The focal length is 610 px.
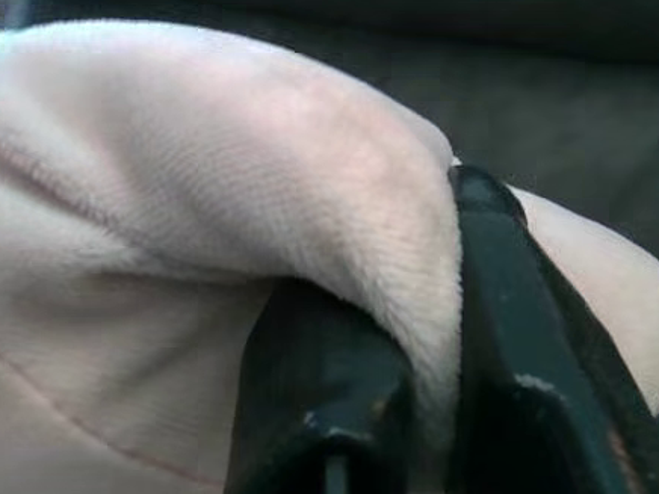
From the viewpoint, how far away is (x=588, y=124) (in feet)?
1.48

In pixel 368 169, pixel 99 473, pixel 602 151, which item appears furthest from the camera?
pixel 602 151

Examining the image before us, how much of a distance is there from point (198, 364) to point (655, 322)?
0.07 meters

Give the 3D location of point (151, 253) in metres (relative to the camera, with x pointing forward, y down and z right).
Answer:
(0.066, 0.001, -0.019)

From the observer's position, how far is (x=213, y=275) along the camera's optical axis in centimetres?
6.8

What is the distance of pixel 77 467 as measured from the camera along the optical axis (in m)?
0.08

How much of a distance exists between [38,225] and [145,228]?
0.01 meters

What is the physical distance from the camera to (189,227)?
6.3 cm

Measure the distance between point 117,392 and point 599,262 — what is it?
0.07 meters

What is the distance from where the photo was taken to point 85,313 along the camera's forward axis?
72 millimetres

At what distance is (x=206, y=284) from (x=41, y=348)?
23 mm

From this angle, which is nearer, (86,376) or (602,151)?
(86,376)

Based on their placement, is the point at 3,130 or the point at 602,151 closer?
the point at 3,130

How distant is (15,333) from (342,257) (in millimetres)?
43

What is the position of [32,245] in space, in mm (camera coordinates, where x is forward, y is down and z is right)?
(67, 0, -33)

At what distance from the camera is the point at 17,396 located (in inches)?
2.99

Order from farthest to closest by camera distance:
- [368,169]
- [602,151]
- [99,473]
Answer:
1. [602,151]
2. [99,473]
3. [368,169]

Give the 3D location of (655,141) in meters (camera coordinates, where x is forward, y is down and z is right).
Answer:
(0.450, -0.077, 0.233)

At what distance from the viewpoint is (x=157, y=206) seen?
0.207ft

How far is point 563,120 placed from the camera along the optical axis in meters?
0.45

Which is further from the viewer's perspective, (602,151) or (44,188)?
(602,151)

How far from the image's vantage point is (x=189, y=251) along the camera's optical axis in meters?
0.07
